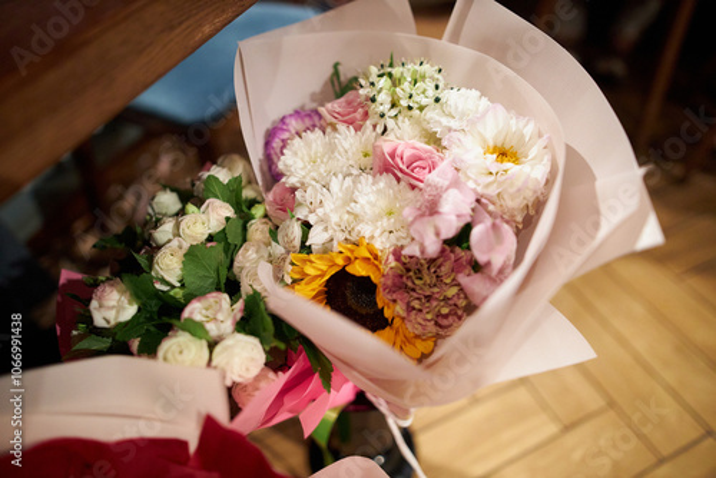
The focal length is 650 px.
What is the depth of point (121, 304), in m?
0.559
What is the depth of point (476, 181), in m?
0.526
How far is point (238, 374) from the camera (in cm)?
51.4
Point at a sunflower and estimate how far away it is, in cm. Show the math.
Pixel: (355, 292)
Endpoints: (294, 254), (428, 352)
Apparent size = √((428 - 294)² + (352 - 254)²) = 166 px
Real size ≈ 14.2 cm
Depth = focal length × real size / apparent size = 650 × 14.2 / 166 = 55.6 cm
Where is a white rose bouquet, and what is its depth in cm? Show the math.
Pixel: (209, 298)
Endpoints: (126, 229), (338, 404)
Apparent size = √((338 - 126)² + (404 - 229)²) = 275 px
Real size ≈ 24.3 cm
Depth = focal length × real size / apparent size = 650 × 24.3 / 275 = 57.4 cm
